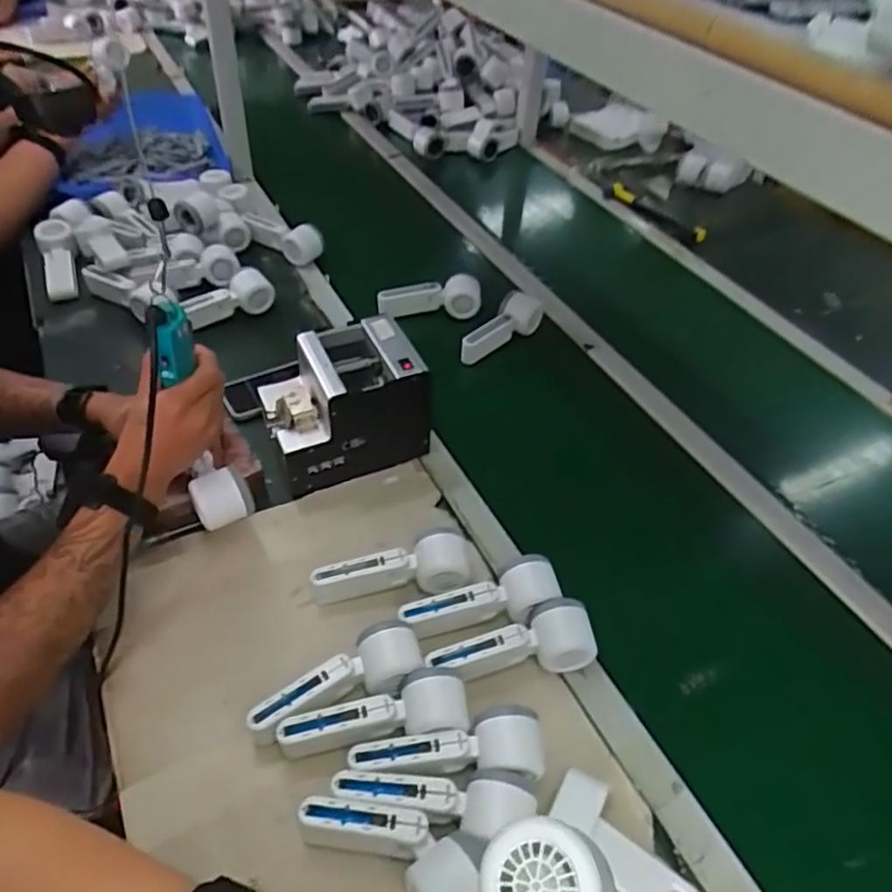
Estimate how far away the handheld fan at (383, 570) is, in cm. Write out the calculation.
Edges: (315, 600), (468, 552)
Real span ≈ 17.4 cm
Apparent span = √((468 − 315)² + (600 − 552)²) = 160 px
Focal length ≈ 670 px
Distance from the camera = focal length × real span / apparent span = 670 × 17.4 / 160 = 72.9 cm
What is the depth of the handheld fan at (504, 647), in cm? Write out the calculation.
Edges: (427, 665), (587, 612)
Real span ≈ 16.7 cm
Apparent span = √((587 − 427)² + (665 − 612)²) = 169 px
Distance from the camera = focal length × real span / apparent span = 670 × 16.7 / 169 = 66.2 cm
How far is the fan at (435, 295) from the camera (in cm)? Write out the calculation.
Edges: (377, 296), (481, 296)
Real span ≈ 17.0 cm
Apparent span = 481 − 377 = 104 px
Distance from the camera = focal length × real span / apparent span = 670 × 17.0 / 104 = 109.5 cm
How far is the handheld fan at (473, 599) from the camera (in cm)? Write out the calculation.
Edges: (415, 633), (556, 575)
Real span ≈ 15.8 cm
Apparent span = √((556 − 415)² + (633 − 575)²) = 152 px
Distance from the camera = focal length × real span / apparent span = 670 × 15.8 / 152 = 69.6 cm
